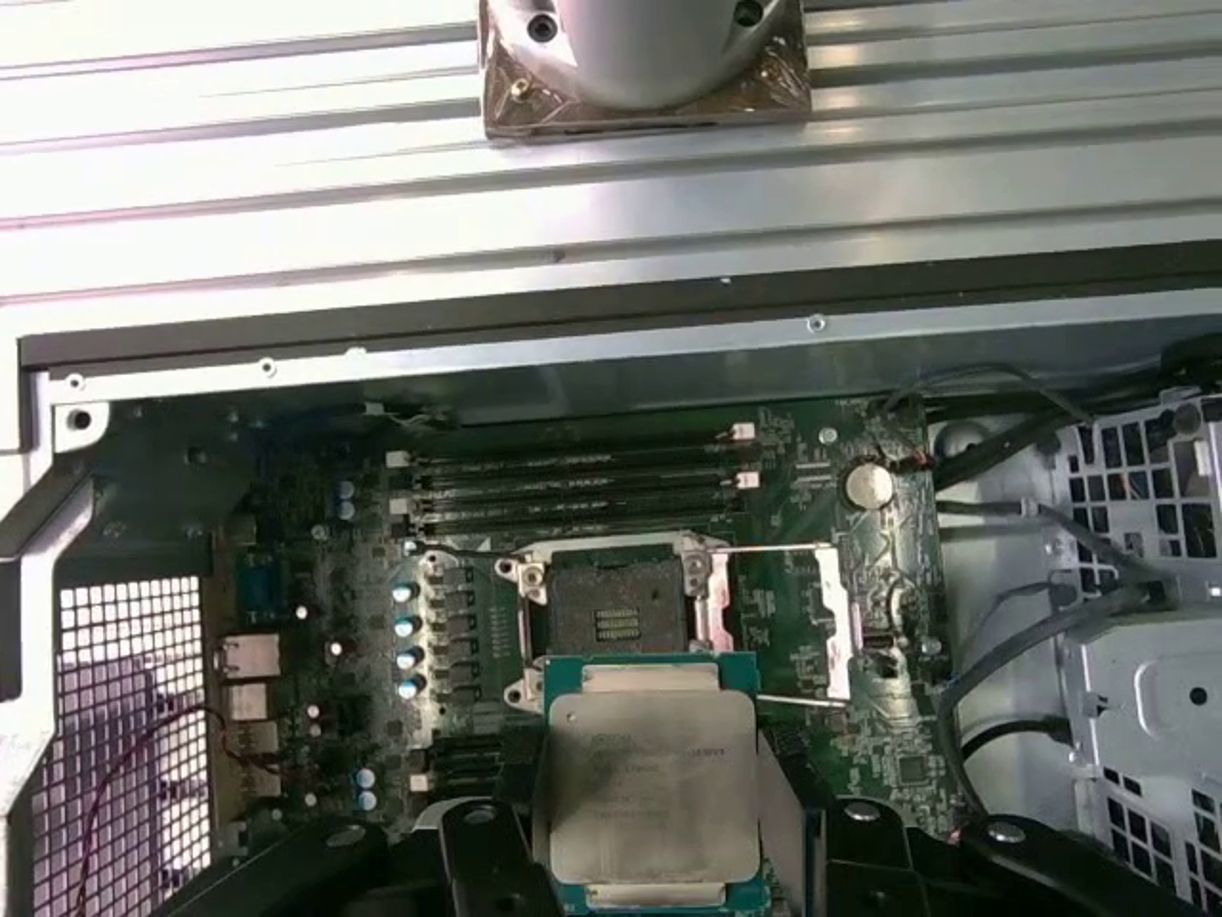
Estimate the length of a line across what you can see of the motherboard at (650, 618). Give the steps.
Real size ≈ 30.1 cm
Edge pixels: (235, 618), (944, 618)
Size in pixels = 944 - 235 = 709 px
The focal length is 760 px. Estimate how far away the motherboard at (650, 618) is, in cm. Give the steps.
Depth = focal length · real size / size in pixels = 760 · 30.1 / 709 = 32.3 cm
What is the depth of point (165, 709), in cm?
27.0
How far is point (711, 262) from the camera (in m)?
0.364
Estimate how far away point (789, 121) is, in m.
0.369
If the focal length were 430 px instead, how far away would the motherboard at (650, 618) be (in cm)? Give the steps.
Depth = focal length · real size / size in pixels = 430 · 30.1 / 709 = 18.3 cm
